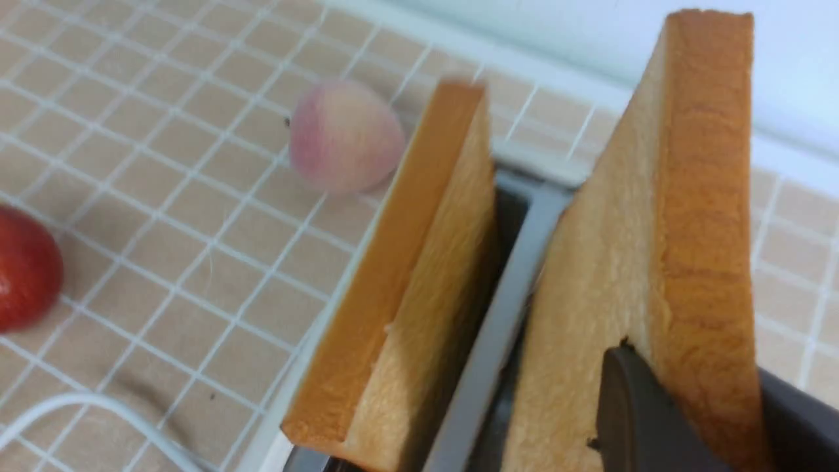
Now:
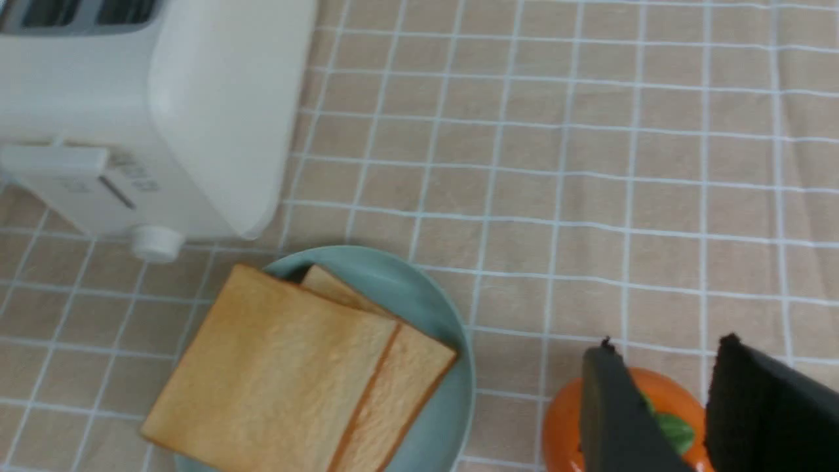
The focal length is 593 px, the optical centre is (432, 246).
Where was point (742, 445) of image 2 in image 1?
on the gripper
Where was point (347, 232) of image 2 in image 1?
out of view
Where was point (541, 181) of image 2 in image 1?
out of view
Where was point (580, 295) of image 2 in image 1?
out of view
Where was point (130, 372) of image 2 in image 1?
out of view
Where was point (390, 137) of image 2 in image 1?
out of view
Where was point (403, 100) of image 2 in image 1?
out of view
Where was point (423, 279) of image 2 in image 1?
out of view
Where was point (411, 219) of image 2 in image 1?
out of view
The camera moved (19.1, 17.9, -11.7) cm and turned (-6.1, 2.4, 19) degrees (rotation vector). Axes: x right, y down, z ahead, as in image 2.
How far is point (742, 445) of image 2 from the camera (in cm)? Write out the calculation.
Match in image 1: it moves with the camera, so can't triangulate
Depth ≈ 9.6 cm
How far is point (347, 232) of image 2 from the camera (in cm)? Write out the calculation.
Match in image 1: out of view, so can't triangulate
Depth ≈ 43.2 cm
